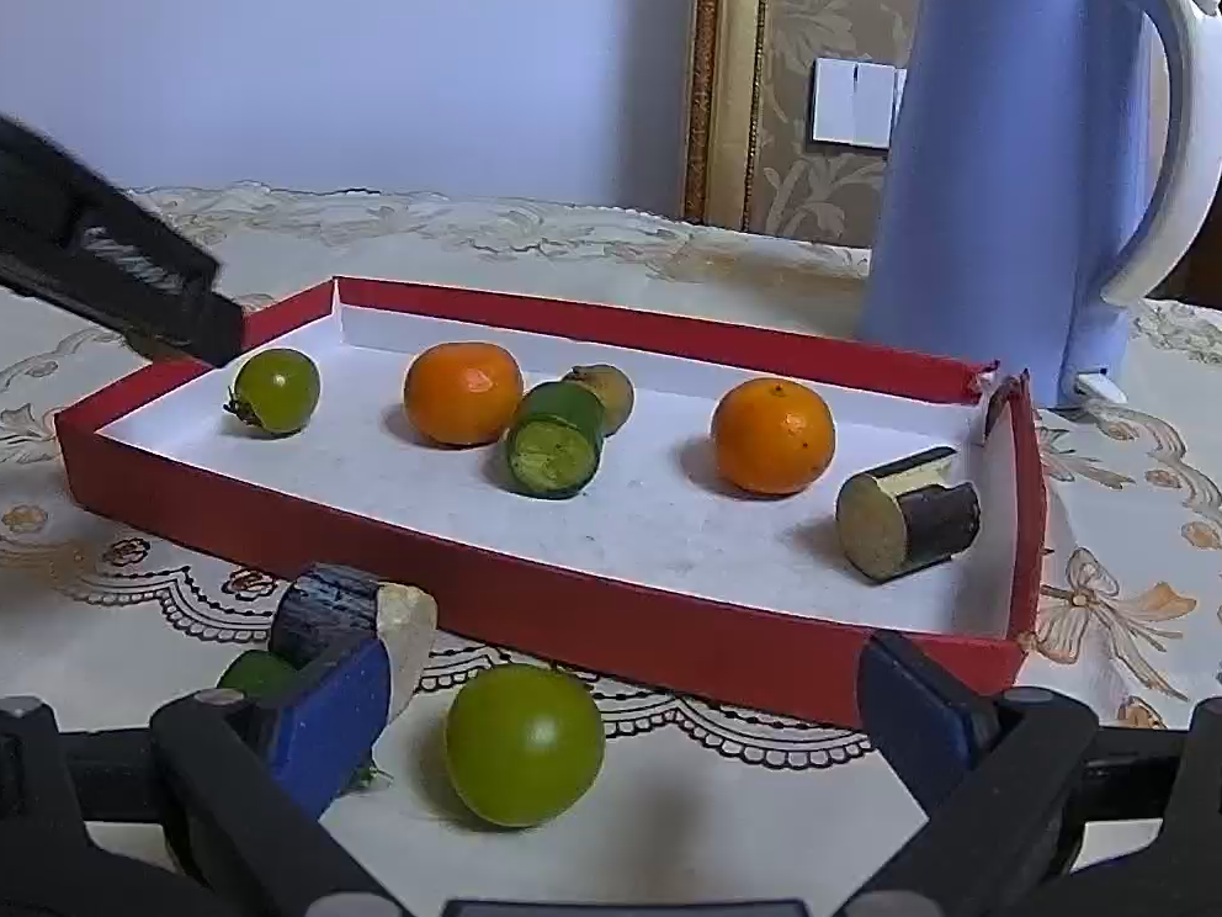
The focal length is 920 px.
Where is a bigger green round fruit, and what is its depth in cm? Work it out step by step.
Pixel: (522, 731)
Edge pixels: (445, 746), (604, 746)
Size in the image = 604 − 445 = 159 px
True size ≈ 3.3 cm
Distance = focal length × true size ÷ size in the image = 920 × 3.3 ÷ 159 = 19.1 cm
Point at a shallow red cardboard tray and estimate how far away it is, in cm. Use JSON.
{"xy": [646, 630], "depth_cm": 22.2}
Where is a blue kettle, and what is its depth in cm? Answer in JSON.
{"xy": [1021, 229], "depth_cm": 40.1}
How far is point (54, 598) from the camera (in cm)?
24.7
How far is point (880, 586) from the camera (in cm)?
27.8
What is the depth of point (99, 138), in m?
1.061
